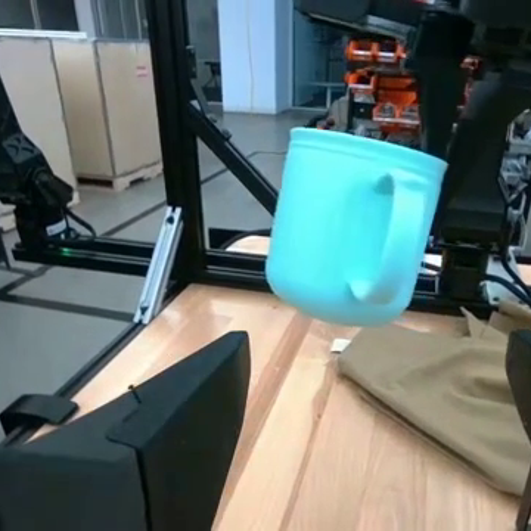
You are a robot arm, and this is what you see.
[request] Suppose a fan blew on the handle from the side that faces the centre of the picture. Which way would it get pushed, right or left?
[a] left
[b] right
[reply] b
[request] Does the handle lie within pixel columns width / 2 to width?
[a] no
[b] yes
[reply] b
[request] Rotate this image 180 degrees: would the blue mug then appear higher than the handle?
[a] no
[b] yes
[reply] a
[request] Taking the top-left corner as the origin, which would have the minimum y pixel coordinate, the blue mug or the handle?
[a] the blue mug
[b] the handle
[reply] a
